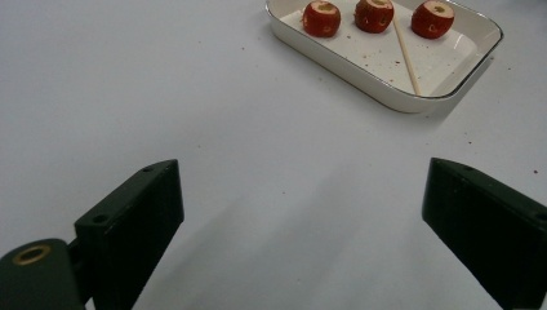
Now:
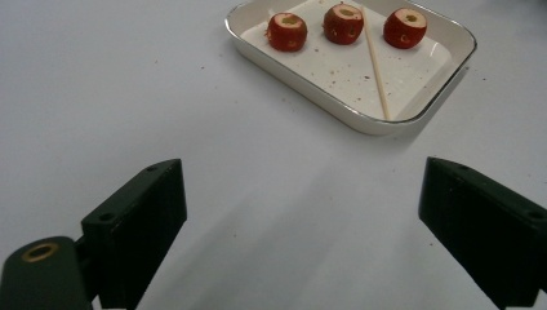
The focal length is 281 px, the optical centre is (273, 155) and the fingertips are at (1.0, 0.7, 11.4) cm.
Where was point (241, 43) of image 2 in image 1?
[281, 25]
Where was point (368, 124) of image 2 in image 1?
[403, 100]
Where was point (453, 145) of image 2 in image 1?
[482, 125]
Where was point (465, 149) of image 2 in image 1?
[494, 129]
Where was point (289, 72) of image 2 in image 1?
[327, 51]
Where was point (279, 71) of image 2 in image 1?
[316, 51]
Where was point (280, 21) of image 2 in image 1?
[316, 7]
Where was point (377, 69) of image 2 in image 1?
[406, 55]
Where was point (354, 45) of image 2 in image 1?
[383, 34]
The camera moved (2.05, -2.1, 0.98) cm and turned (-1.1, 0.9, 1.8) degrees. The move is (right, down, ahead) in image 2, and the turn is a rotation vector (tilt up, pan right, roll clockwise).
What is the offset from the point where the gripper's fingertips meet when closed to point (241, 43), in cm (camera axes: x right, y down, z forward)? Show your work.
Same point in image 1: (281, 25)
Lens distortion: small
Without the rotation = (281, 25) rotated by (1.1, -0.9, -1.8) degrees = (272, 18)
Parallax in x = 272 − 241 = 31 px
Pixels from centre = 272 − 273 = -1 px
Depth = (focal length × move right − pixels from centre × move ahead) ÷ parallax = (281 × 2.05 − (-1) × 0.98) ÷ 31 = (576.05 − (-0.98)) ÷ 31 = 577.03 ÷ 31 = 18.6 cm
Right of the camera = (x − centre x) × depth ÷ focal length = (241 − 273) × 18.6 ÷ 281 = -2.1 cm
Down from the camera = (y − centre y) × depth ÷ focal length = (43 − 155) × 18.6 ÷ 281 = -7.4 cm
Offset = (right, down, depth) − fingertips = (-2.1, -7.4, 18.6) − (1.0, 0.7, 11.4) = (-3.1, -8.1, 7.2) cm
Would the fingertips close on that exact spot? no
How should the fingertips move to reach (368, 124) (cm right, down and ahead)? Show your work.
Same point in image 1: (403, 100)
Lens distortion: small
Without the rotation = (403, 100) rotated by (1.1, -0.9, -1.8) degrees = (396, 91)
Parallax in y = 91 − 124 = -33 px
Pixels from centre = 91 − 155 = -64 px
Depth = (focal length × move down − pixels from centre × move ahead) ÷ parallax = (281 × (-2.1) − (-64) × 0.98) ÷ (-33) = (-590.1 − (-62.72)) ÷ (-33) = -527.38 ÷ (-33) = 16.0 cm
Right of the camera = (x − centre x) × depth ÷ focal length = (368 − 273) × 16.0 ÷ 281 = 5.4 cm
Down from the camera = (y − centre y) × depth ÷ focal length = (124 − 155) × 16.0 ÷ 281 = -1.8 cm
Offset = (right, down, depth) − fingertips = (5.4, -1.8, 16.0) − (1.0, 0.7, 11.4) = (4.4, -2.5, 4.6) cm
Would the fingertips close on that exact spot? no
